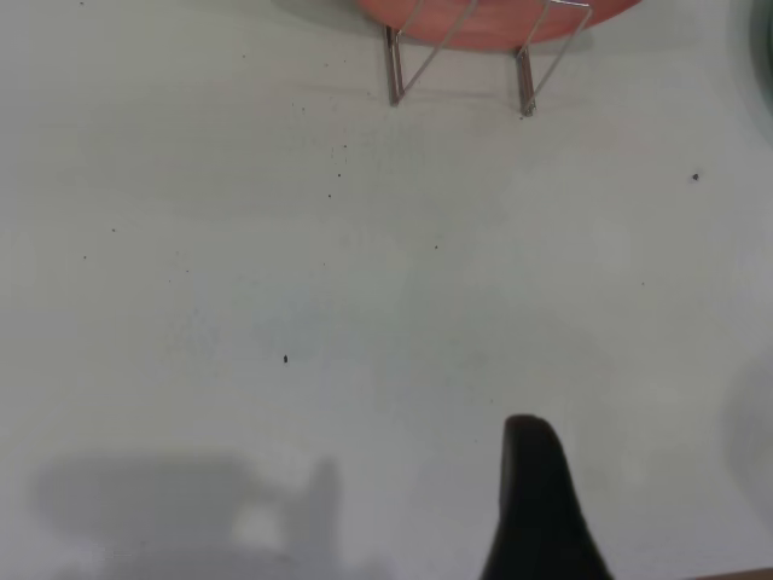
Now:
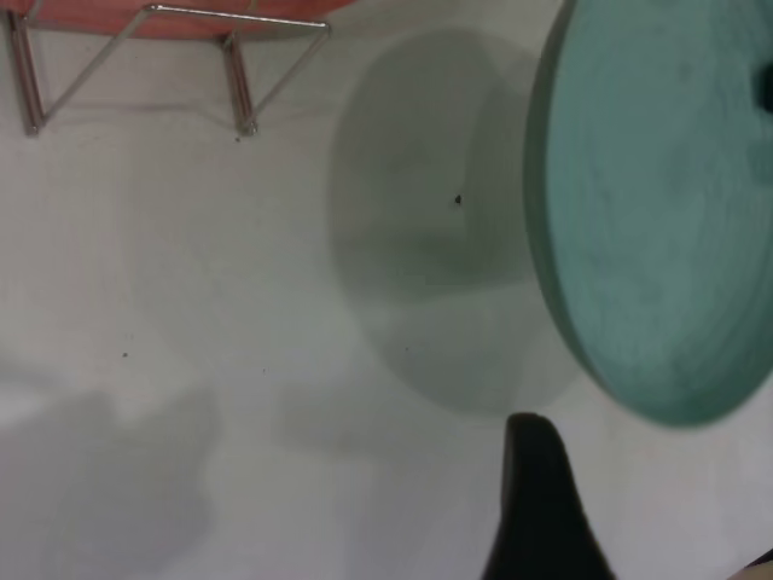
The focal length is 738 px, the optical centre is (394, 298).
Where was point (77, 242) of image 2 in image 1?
[345, 219]
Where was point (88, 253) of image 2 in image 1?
[351, 226]
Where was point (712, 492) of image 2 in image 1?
out of view
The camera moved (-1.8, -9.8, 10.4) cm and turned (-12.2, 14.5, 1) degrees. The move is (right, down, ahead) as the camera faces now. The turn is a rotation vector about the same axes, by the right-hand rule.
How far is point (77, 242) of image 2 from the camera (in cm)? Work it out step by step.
Same point in image 1: (345, 219)
Lens distortion: small
Without the rotation = (345, 219) rotated by (12.2, -14.5, -1) degrees = (139, 47)
Shift in y = 47 − 242 = -195 px
Pixels from centre = 47 − 298 = -251 px
Depth = (focal length × move down − pixels from centre × move ahead) ÷ shift = (738 × (-9.8) − (-251) × 10.4) ÷ (-195) = (-7232.4 − (-2610.4)) ÷ (-195) = -4622 ÷ (-195) = 23.7 cm
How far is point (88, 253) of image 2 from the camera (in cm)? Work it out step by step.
Same point in image 1: (351, 226)
Lens distortion: small
Without the rotation = (351, 226) rotated by (12.2, -14.5, -1) degrees = (146, 55)
Shift in y = 55 − 253 = -198 px
Pixels from centre = 55 − 298 = -243 px
Depth = (focal length × move down − pixels from centre × move ahead) ÷ shift = (738 × (-9.8) − (-243) × 10.4) ÷ (-198) = (-7232.4 − (-2527.2)) ÷ (-198) = -4705.2 ÷ (-198) = 23.8 cm
